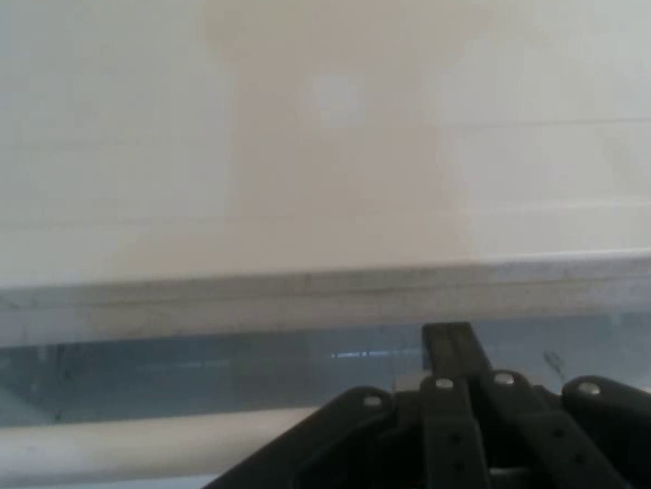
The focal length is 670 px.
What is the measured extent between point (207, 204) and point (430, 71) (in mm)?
95

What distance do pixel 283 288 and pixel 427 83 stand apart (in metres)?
0.091

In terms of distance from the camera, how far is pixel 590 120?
23.6 centimetres

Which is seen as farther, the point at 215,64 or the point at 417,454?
the point at 215,64

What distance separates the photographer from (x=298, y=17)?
25.4 centimetres

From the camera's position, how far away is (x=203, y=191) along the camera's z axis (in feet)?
0.727

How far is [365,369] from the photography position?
1.616 feet

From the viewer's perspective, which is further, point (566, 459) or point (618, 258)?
point (618, 258)

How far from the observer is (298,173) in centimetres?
22.5

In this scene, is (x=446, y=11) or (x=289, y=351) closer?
(x=446, y=11)

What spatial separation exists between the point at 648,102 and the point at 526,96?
0.043m

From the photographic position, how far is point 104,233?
215 millimetres

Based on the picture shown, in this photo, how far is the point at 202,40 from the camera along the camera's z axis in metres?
0.248

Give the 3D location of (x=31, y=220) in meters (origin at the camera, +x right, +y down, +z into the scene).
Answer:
(-0.094, -0.008, 0.215)

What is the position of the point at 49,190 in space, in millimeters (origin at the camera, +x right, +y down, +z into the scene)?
(-90, -18, 220)

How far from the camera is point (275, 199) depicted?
221 millimetres

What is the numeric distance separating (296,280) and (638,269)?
4.56 inches

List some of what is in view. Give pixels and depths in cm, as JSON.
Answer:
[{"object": "handle", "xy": [110, 449], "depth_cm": 20.2}]
